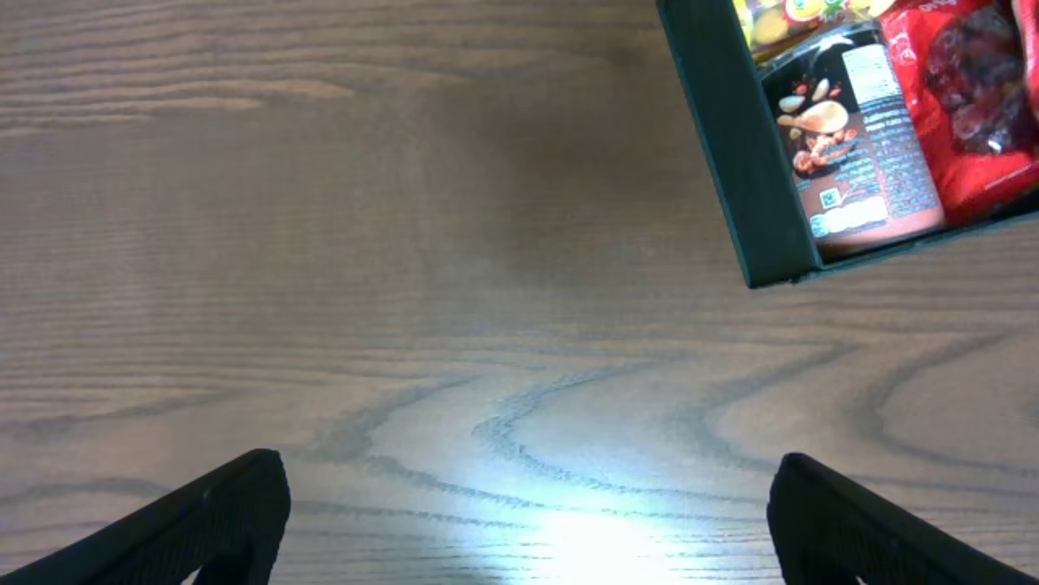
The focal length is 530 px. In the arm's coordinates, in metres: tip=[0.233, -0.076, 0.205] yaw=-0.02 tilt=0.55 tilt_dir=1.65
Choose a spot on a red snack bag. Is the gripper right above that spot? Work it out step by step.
Red snack bag: pixel (953, 43)
Spot straight below the gripper: (544, 384)
Gap right in the picture ≈ 0.201 m
Gap up in the picture ≈ 0.172 m
Picture right, in the arm's axes = (cos(yaw), sin(yaw)) = (cos(-0.02), sin(-0.02)) = (1.000, -0.020)
Picture up, in the arm's axes = (-sin(yaw), cos(yaw)) = (0.020, 1.000)
Move = gap right × picture right + gap up × picture up = 0.201 × (1.000, -0.020) + 0.172 × (0.020, 1.000) = (0.204, 0.168) m
New position = tip + move = (0.233, -0.076) + (0.204, 0.168) = (0.437, 0.092) m
Distance to move = √(0.204² + 0.168²) = 0.264 m
Lined up (within 0.02 m)? 0.264 ≥ 0.02, so no
